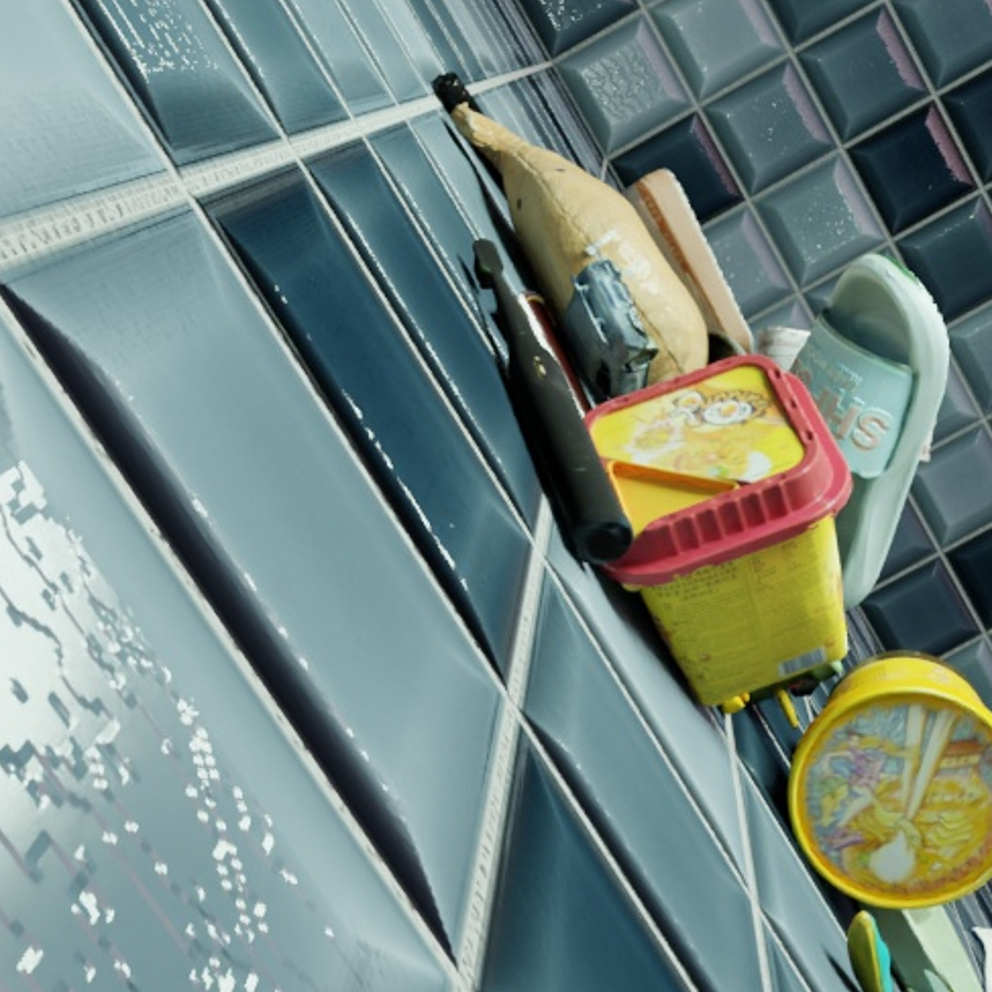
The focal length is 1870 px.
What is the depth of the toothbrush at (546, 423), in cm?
82.6
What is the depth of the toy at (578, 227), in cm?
112.1
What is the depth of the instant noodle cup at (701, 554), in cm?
85.1
